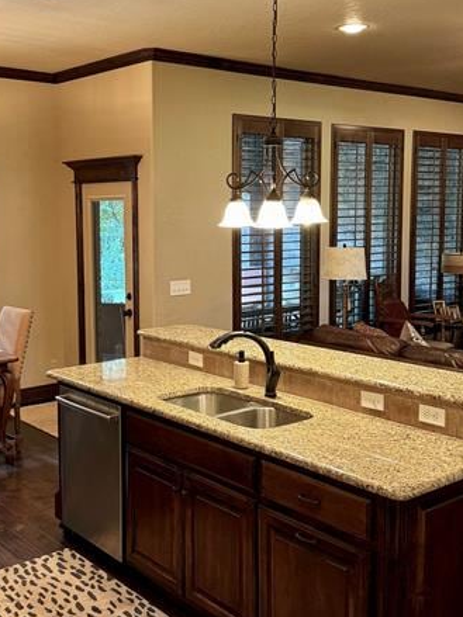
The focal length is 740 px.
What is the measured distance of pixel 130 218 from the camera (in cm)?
615

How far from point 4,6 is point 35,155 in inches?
95.3

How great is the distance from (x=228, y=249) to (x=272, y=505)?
3.85m

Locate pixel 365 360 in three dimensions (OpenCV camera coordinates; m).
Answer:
(0.66, 0.26, 3.73)

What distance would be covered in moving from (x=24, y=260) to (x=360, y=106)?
3732mm

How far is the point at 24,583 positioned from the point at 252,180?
12.6 feet

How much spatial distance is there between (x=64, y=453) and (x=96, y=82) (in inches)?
143

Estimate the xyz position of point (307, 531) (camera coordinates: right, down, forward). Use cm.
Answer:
(27, 81, 273)

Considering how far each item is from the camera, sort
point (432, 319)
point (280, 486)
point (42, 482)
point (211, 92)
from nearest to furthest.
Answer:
point (280, 486)
point (42, 482)
point (211, 92)
point (432, 319)

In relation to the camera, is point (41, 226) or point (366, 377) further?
point (41, 226)

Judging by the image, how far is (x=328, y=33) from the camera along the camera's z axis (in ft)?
17.7

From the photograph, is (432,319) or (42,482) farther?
(432,319)

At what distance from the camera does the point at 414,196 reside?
8300mm

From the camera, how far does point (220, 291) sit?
21.3 feet

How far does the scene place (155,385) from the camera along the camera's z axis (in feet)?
12.6

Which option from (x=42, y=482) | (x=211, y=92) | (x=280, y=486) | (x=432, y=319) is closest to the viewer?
(x=280, y=486)

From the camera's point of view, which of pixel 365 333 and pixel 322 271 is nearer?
pixel 365 333

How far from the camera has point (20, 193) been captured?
265 inches

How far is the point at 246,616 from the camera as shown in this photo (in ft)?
9.90

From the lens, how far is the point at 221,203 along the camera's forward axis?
21.1 feet

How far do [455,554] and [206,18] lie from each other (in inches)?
146

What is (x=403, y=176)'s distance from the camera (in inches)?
319

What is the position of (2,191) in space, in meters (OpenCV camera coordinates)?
(-2.09, -1.07, 6.60)
